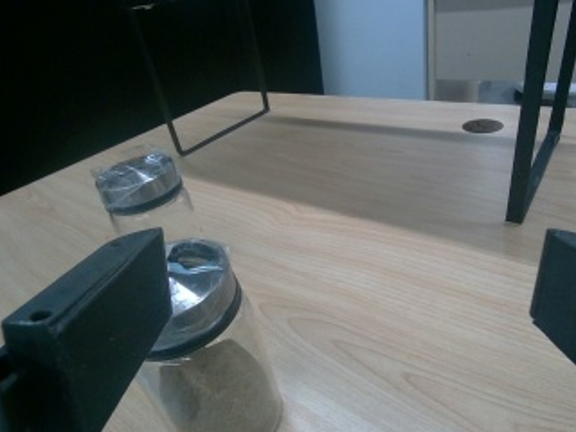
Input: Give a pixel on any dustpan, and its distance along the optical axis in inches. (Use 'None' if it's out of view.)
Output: None
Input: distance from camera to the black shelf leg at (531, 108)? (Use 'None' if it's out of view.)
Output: around 12.5 inches
